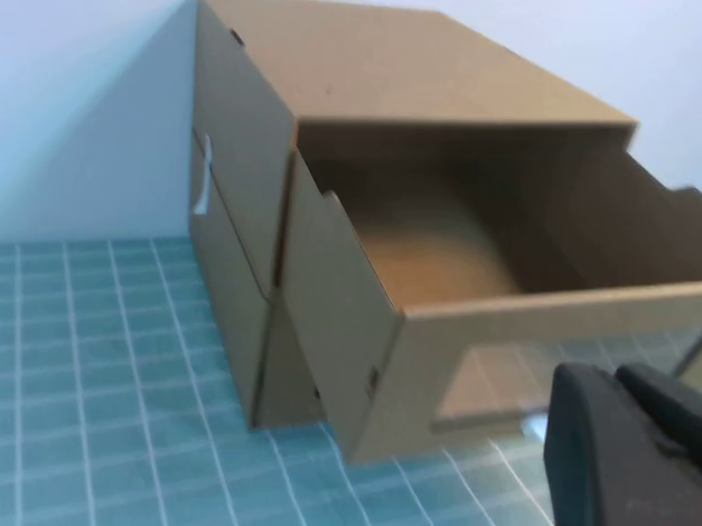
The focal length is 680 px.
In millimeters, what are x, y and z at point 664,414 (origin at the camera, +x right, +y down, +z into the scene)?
(40, 19, 87)

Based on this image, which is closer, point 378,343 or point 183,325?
point 378,343

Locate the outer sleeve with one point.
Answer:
(375, 73)

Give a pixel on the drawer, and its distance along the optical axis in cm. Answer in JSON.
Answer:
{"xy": [442, 252], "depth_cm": 56.1}

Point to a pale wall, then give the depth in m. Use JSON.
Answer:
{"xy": [84, 104], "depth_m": 0.663}

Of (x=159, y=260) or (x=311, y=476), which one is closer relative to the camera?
(x=311, y=476)

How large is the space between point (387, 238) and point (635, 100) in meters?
0.50

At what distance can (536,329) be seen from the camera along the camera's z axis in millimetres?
360

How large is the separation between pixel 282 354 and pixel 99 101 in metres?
0.33

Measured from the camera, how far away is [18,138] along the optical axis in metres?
0.66

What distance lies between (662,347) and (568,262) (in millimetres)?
151

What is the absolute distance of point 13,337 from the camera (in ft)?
2.04

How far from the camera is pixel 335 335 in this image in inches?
15.36

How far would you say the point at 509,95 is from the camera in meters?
0.51

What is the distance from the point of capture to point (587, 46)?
806 mm

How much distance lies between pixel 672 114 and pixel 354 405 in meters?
0.74

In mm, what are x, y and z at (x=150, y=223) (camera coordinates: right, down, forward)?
(-226, -45, 768)

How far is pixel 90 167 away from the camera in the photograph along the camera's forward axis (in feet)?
2.31

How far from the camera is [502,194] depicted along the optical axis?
64.9cm

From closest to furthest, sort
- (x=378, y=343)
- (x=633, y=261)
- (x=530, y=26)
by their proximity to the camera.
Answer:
(x=378, y=343)
(x=633, y=261)
(x=530, y=26)
